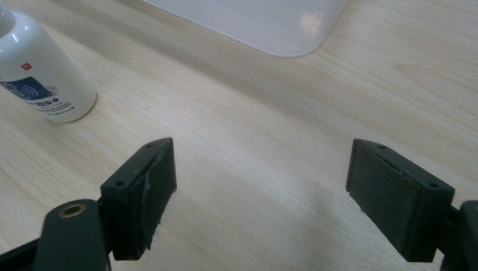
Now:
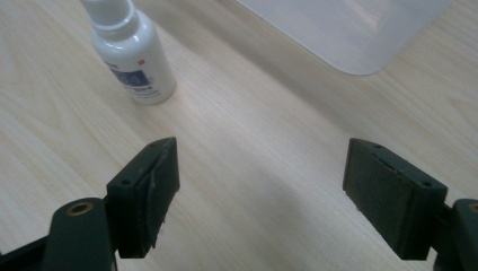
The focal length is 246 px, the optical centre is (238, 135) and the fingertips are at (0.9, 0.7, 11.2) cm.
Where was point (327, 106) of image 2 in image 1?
[265, 93]
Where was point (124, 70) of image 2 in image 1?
[9, 79]
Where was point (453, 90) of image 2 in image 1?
[396, 56]
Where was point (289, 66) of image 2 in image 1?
[219, 59]
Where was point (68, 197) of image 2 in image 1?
out of view
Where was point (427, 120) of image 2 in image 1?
[375, 89]
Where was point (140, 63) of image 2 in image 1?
[25, 68]
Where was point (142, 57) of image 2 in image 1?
[25, 59]
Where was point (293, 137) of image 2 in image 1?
[231, 131]
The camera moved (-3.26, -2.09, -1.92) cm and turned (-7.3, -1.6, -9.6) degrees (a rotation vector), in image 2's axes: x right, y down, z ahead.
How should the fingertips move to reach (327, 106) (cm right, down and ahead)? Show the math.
In image 1: (265, 93)
Lens distortion: small
Without the rotation = (265, 93) rotated by (7.3, 1.6, 9.6) degrees = (282, 66)
Shift in x = 282 - 327 = -45 px
Pixels from centre = 282 - 238 = 44 px
Depth = (focal length · move right - pixels from centre · move ahead) / shift = (246 · (-3.26) - 44 · (-1.92)) / (-45) = (-801.96 - (-84.48)) / (-45) = -717.48 / (-45) = 15.9 cm
Right of the camera = (x - centre x) · depth / focal length = (327 - 238) · 15.9 / 246 = 5.8 cm
Down from the camera = (y - centre y) · depth / focal length = (106 - 135) · 15.9 / 246 = -1.9 cm
Offset = (right, down, depth) - fingertips = (5.8, -1.9, 15.9) - (0.9, 0.7, 11.2) = (4.9, -2.6, 4.7) cm
Between the fingers? no
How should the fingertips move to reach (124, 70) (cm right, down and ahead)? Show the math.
In image 1: (9, 79)
Lens distortion: small
Without the rotation = (9, 79) rotated by (7.3, 1.6, 9.6) degrees = (26, 8)
Shift in x = 26 - 124 = -98 px
Pixels from centre = 26 - 238 = -212 px
Depth = (focal length · move right - pixels from centre · move ahead) / shift = (246 · (-3.26) - (-212) · (-1.92)) / (-98) = (-801.96 - 407.04) / (-98) = -1209 / (-98) = 12.3 cm
Right of the camera = (x - centre x) · depth / focal length = (124 - 238) · 12.3 / 246 = -5.7 cm
Down from the camera = (y - centre y) · depth / focal length = (70 - 135) · 12.3 / 246 = -3.2 cm
Offset = (right, down, depth) - fingertips = (-5.7, -3.2, 12.3) - (0.9, 0.7, 11.2) = (-6.6, -3.9, 1.1) cm
Between the fingers? no
